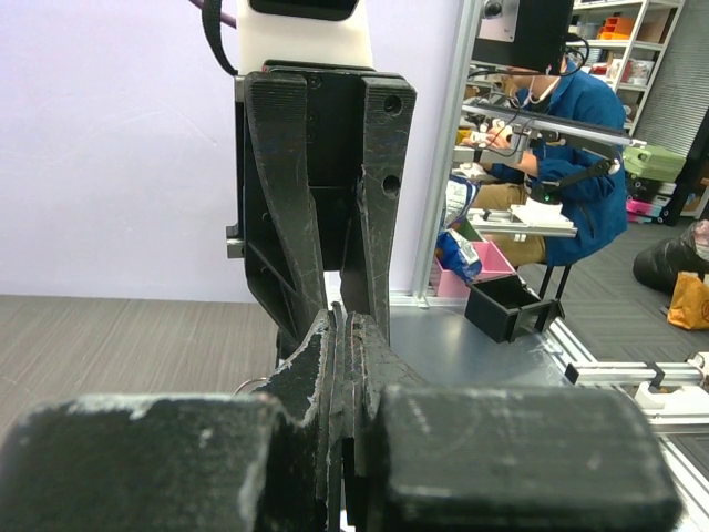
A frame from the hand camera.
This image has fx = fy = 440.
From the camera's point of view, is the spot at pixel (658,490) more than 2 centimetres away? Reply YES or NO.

YES.

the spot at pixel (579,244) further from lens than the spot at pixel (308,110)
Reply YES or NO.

YES.

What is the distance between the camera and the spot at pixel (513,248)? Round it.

145 centimetres.

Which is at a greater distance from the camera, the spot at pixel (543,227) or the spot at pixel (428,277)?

The spot at pixel (543,227).

